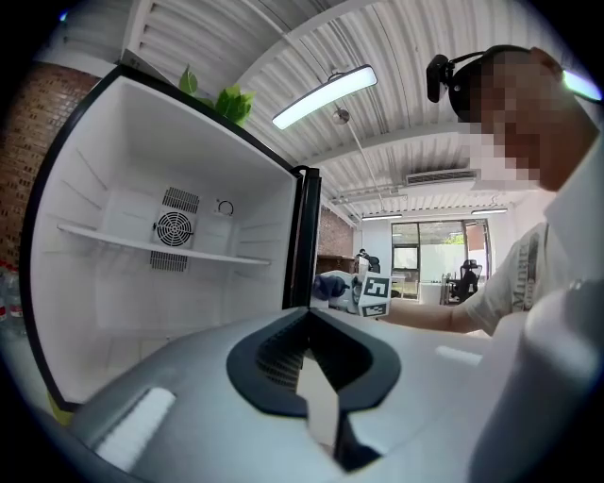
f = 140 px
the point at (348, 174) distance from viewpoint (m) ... 2.83
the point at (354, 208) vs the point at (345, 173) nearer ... point at (345, 173)
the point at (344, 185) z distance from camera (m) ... 3.23
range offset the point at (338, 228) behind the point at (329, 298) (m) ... 3.73
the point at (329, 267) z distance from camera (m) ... 1.30
